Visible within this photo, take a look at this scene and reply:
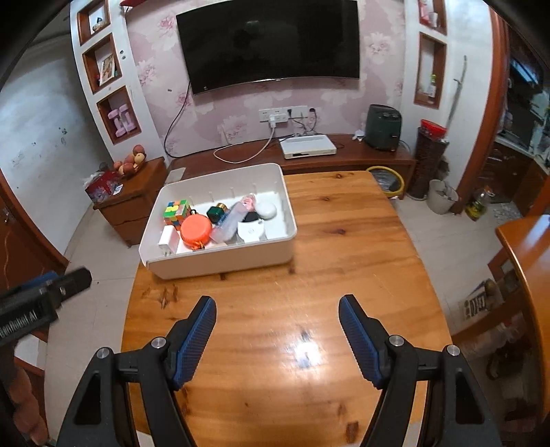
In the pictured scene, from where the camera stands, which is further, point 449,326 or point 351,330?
point 449,326

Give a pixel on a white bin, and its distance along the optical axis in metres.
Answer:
[223, 256], 0.357 metres

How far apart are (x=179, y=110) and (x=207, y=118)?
0.215 m

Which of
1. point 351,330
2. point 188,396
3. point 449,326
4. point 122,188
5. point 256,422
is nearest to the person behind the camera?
point 351,330

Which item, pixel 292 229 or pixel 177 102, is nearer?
pixel 292 229

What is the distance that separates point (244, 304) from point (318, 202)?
0.302 metres

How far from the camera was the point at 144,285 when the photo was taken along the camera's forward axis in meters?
0.400

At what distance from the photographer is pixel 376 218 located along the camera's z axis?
0.465 meters

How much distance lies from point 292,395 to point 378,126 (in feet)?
4.657

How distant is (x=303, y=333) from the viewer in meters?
0.325

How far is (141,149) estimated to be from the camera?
1119mm

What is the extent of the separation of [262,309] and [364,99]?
152.2 cm

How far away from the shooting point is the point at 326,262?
1.330 ft

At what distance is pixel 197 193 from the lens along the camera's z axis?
51.4 centimetres

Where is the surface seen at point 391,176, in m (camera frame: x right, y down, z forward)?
(0.712, -0.417, 1.150)

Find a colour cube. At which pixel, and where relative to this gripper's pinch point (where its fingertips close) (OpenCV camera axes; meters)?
[177, 211], offset (-0.237, -0.111, 0.326)

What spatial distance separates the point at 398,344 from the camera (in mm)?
69

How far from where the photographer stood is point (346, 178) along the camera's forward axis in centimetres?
56.8

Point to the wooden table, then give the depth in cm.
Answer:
(344, 275), 38.5 cm

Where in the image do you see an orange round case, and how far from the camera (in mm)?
(196, 230), 433 mm

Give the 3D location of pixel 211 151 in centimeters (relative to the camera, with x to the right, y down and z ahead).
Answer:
(-47.4, -65.5, 136.8)
